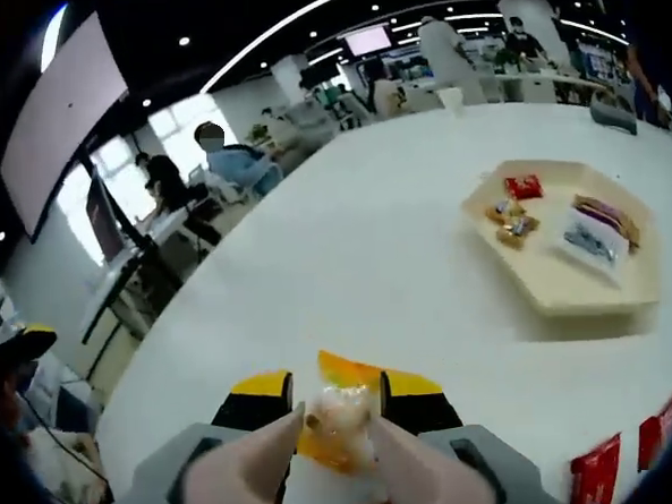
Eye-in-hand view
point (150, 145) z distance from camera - 3.099 meters
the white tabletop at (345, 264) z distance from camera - 0.241 meters
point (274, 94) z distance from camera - 4.960 meters
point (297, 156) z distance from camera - 1.713 meters
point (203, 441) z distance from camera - 0.044 meters
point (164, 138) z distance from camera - 3.331 meters
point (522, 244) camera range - 0.155 meters
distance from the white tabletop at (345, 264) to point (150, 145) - 4.887 meters
